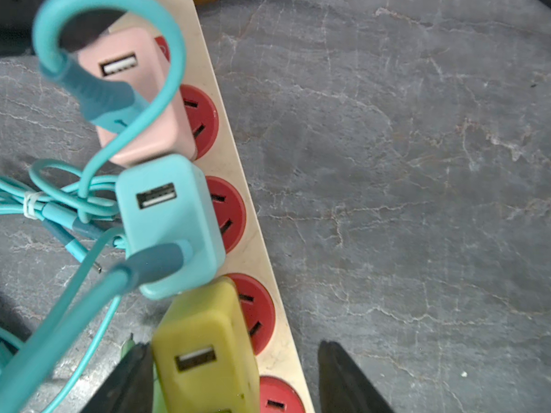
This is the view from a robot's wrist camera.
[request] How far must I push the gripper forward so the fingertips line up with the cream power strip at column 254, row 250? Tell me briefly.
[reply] About 5.5cm.
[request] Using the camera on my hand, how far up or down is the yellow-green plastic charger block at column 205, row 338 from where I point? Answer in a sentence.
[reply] Offset is 1.1cm up.
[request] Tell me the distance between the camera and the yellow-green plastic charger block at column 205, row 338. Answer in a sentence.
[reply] I'd say 8.8cm.
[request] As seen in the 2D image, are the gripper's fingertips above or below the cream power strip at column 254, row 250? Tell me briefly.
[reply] In the 2D image, the gripper's fingertips are below the cream power strip at column 254, row 250.
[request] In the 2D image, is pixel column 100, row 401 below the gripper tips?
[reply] Yes.
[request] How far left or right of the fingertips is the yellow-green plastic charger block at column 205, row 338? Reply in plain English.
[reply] 0.9cm left to line up with the yellow-green plastic charger block at column 205, row 338.
